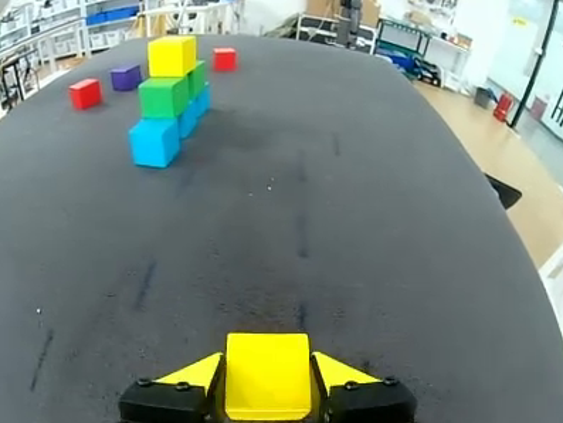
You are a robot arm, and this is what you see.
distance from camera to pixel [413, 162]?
27.3cm.
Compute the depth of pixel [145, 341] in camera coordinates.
About 12.1cm.
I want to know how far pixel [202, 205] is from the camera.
Maybe 19.3cm.
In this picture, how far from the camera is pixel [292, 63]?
Looks like 47.9cm.
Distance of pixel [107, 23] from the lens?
Approximately 331.6cm.
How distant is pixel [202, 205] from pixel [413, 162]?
Looks like 20.3cm.
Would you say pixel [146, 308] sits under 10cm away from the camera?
no
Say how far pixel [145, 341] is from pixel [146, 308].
approx 1.8cm
